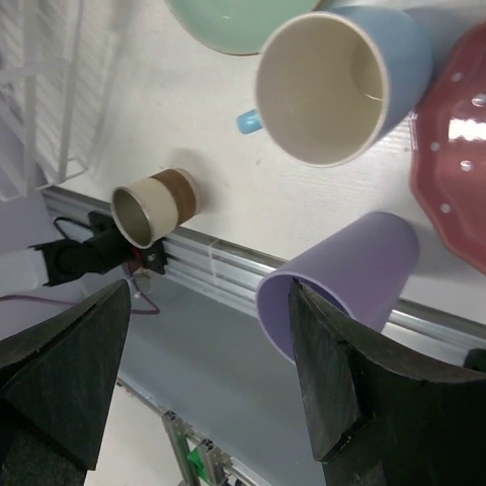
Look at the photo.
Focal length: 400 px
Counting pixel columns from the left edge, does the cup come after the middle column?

yes

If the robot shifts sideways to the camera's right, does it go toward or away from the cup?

toward

